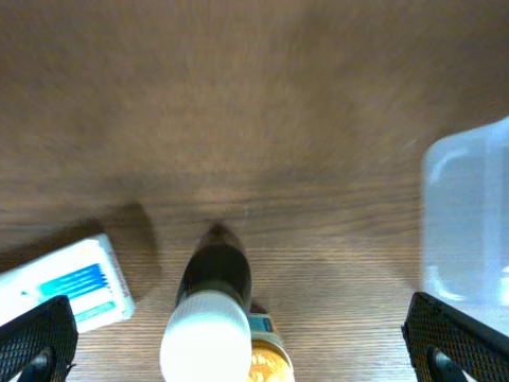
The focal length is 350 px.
Moving forward 30 centimetres along where it's aimed, does the hand stay short of the container at (503, 169)?
Answer: No
left or right of the gripper, the container at (503, 169)?
Answer: right
